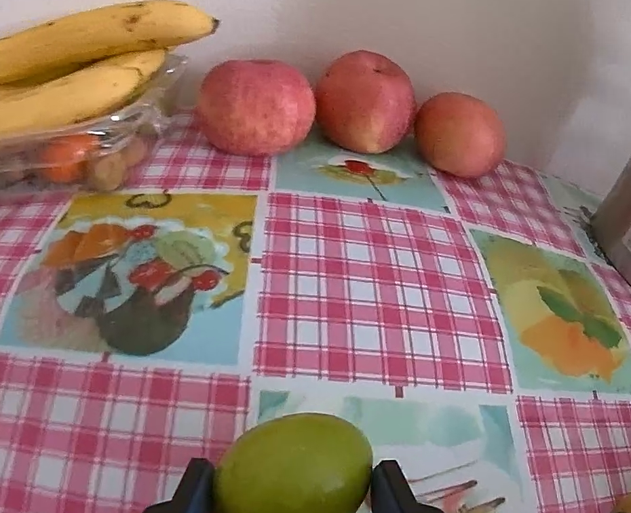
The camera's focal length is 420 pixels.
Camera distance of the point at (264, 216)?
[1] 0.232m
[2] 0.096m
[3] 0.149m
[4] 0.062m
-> [1] 0.232m
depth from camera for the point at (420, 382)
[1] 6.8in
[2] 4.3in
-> [1] 6.8in
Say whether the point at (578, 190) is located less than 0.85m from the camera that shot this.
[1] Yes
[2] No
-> [1] Yes
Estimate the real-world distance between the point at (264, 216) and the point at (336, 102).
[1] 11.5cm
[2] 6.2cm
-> [1] 11.5cm
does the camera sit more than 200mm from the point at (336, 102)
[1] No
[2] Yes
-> [2] Yes
